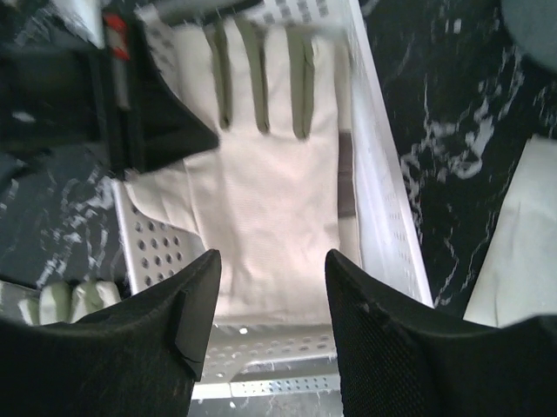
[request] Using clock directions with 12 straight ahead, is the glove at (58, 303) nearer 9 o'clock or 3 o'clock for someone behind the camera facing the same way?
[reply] 9 o'clock
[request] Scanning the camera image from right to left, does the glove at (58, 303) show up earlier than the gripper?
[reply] no
